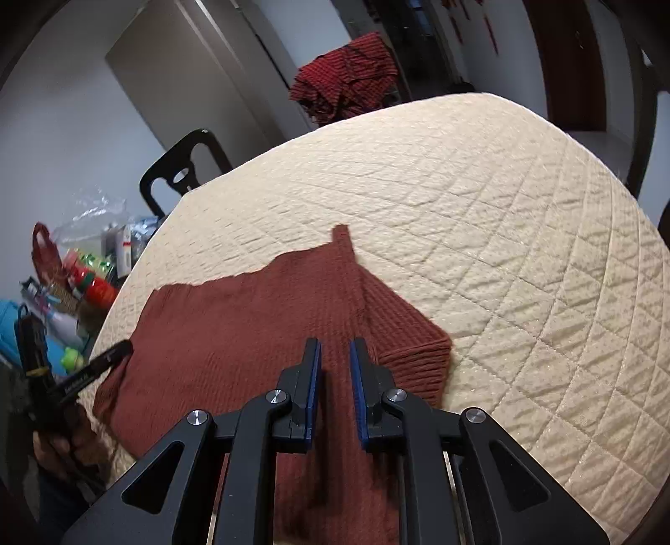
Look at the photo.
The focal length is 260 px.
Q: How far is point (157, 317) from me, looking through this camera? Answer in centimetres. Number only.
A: 25.8
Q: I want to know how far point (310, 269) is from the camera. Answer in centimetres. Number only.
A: 19.3
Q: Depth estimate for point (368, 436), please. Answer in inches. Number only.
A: 2.6
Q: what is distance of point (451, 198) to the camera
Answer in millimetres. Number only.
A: 195
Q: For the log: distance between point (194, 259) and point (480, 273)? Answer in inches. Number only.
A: 14.1
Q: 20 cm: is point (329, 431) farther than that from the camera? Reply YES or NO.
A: NO
